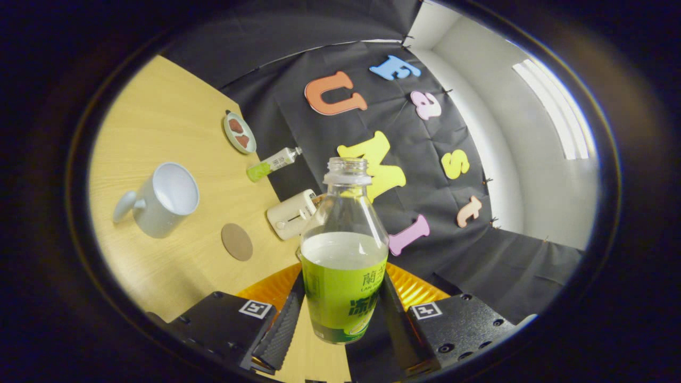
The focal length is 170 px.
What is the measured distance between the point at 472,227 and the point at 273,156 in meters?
1.37

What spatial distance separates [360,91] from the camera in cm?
75.7

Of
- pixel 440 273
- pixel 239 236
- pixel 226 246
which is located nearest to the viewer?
pixel 226 246

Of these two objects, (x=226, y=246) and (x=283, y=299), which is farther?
(x=226, y=246)

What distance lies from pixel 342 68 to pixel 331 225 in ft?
3.40

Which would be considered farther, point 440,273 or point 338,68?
point 440,273

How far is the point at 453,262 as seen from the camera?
885mm

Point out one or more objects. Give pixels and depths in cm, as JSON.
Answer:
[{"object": "bottle", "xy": [344, 250], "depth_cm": 9.5}]

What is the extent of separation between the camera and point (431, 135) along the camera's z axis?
883 mm

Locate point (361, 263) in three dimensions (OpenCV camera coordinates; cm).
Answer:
(1.0, 4.6, 9.4)

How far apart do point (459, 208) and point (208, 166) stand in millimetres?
1323

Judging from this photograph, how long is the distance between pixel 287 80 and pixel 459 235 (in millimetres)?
1541

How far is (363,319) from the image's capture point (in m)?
0.10

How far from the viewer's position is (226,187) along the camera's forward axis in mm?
403

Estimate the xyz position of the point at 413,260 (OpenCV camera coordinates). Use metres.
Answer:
(0.430, 0.481, 0.954)

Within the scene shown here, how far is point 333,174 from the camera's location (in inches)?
4.17

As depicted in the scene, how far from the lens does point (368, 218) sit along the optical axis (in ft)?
0.35

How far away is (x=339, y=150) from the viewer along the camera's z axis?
2.577 feet
